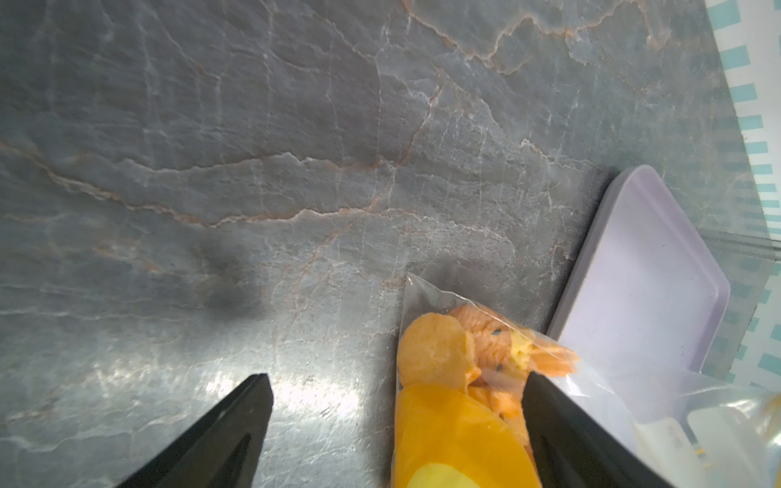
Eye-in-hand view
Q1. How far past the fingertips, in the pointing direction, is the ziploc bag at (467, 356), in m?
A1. Roughly 0.035m.

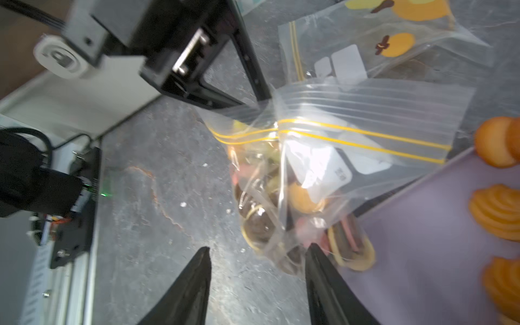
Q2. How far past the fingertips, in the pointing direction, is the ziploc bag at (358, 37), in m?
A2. Roughly 0.198m.

